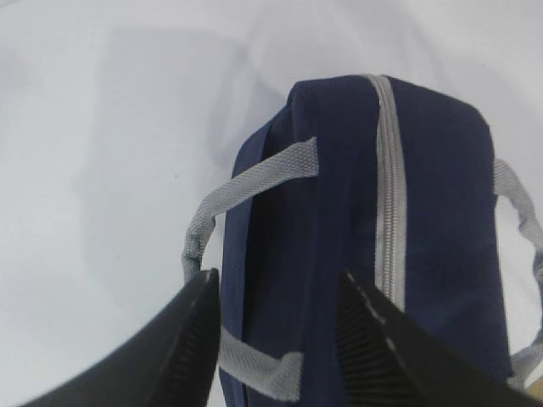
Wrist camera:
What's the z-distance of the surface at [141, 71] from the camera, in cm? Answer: The surface at [141, 71] sits about 36.1 cm away.
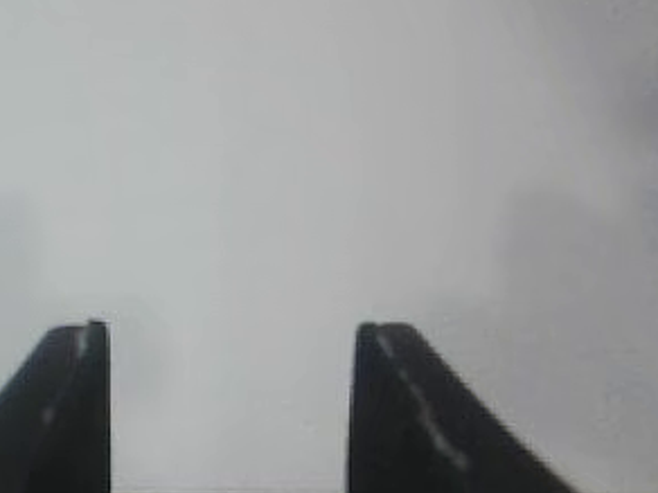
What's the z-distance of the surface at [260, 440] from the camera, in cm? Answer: The surface at [260, 440] sits about 31.4 cm away.
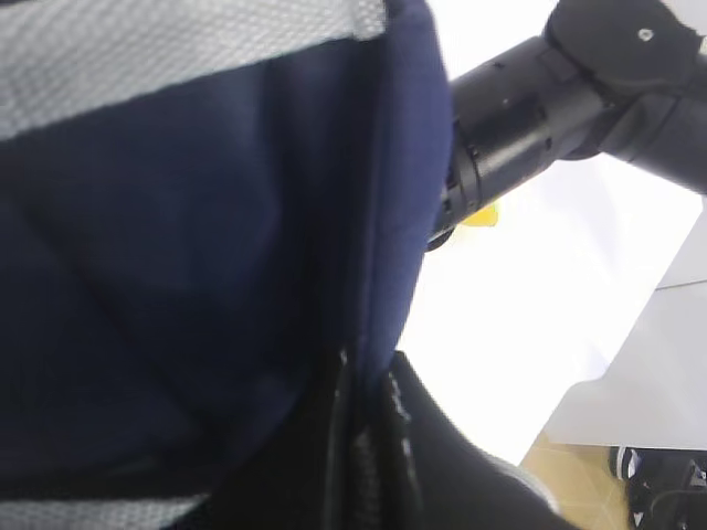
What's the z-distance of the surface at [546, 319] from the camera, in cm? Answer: The surface at [546, 319] sits about 47.7 cm away.
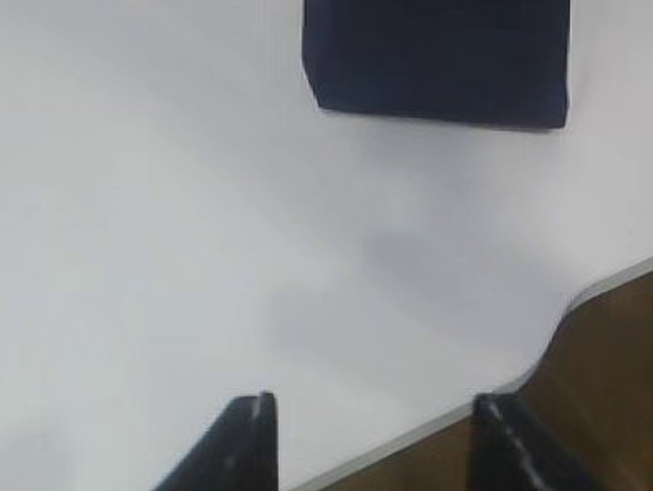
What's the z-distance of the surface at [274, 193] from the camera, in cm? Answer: The surface at [274, 193] sits about 39.0 cm away.
